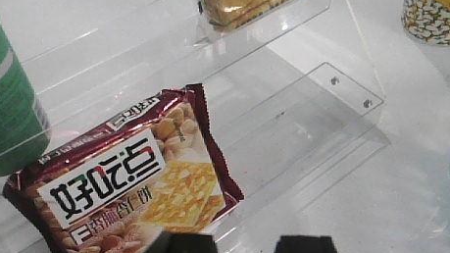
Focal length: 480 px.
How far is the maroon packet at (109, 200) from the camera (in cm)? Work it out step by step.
Actual span ≈ 13.4 cm
Edge pixels: (45, 239), (211, 139)
Span in the image = sqrt((211 - 45)^2 + (239 - 139)^2) = 194 px
Depth = focal length * actual span / span in the image = 480 * 13.4 / 194 = 33.2 cm
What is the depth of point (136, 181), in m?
0.33
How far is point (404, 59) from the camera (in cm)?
54.4
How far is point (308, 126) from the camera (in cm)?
48.7
